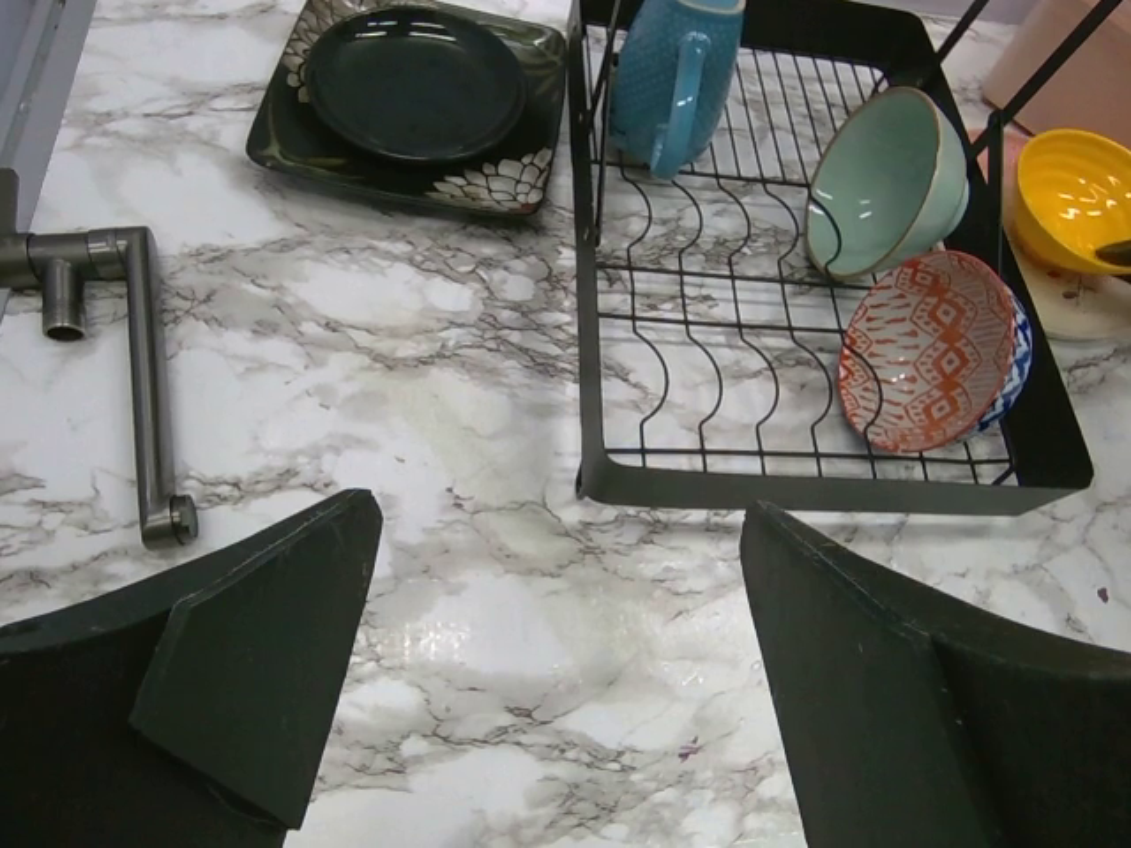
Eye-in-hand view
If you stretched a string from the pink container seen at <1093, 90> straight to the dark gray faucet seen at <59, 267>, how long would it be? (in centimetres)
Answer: Around 75.4 centimeters.
